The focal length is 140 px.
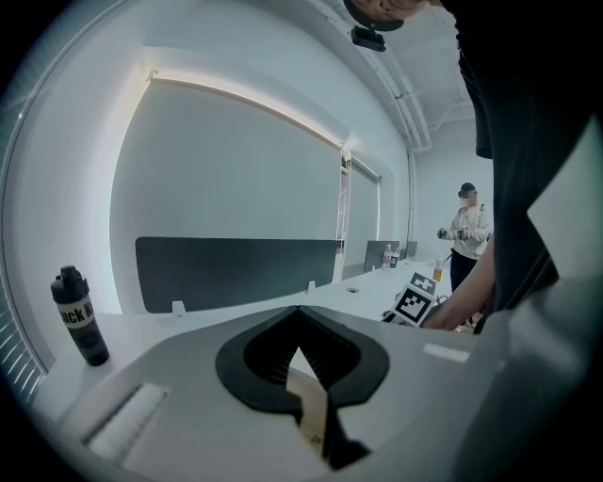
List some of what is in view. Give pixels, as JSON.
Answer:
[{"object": "person", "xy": [468, 230]}]

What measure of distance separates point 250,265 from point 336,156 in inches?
39.12

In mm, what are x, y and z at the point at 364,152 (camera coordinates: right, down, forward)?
(573, -773, 1095)

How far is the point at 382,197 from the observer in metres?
1.513

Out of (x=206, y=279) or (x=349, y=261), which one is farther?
(x=349, y=261)

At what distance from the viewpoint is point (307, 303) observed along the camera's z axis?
0.551 metres

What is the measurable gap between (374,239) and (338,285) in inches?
40.29

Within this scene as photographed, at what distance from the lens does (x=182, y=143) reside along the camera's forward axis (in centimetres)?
41.6

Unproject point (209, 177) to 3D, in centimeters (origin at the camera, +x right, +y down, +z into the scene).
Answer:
(-37.7, -26.0, 51.1)

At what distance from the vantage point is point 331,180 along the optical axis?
3.144 ft

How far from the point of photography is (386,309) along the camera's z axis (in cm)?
51.2

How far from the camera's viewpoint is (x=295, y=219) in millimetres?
802

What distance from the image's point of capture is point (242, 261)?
459 millimetres

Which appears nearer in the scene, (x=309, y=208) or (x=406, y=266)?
(x=309, y=208)

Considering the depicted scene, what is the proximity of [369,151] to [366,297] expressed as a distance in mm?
1165

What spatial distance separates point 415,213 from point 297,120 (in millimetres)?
2420

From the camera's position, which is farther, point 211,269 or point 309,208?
point 309,208

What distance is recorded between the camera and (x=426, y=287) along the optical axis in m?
0.210
